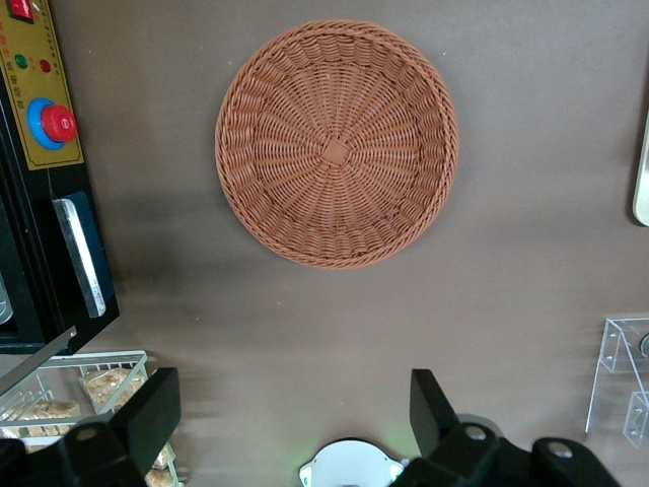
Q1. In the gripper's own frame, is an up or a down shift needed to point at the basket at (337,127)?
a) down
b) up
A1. b)

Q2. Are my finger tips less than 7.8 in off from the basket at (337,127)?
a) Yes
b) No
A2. b)

